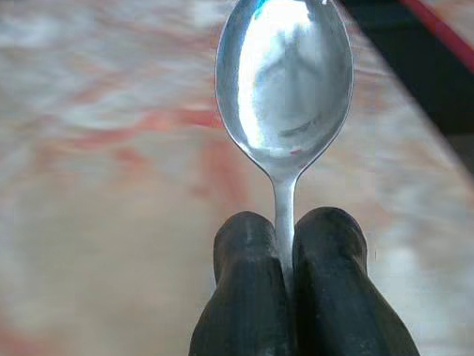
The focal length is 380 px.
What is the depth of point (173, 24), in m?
0.489
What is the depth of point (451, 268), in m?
0.199
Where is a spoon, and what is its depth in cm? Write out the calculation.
Pixel: (284, 76)
Edges: (227, 131), (339, 131)
Apparent size = 339 - 227 = 112 px
True size ≈ 3.4 cm
Distance = focal length * true size / apparent size = 380 * 3.4 / 112 = 11.5 cm
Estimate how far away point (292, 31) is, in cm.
11.2
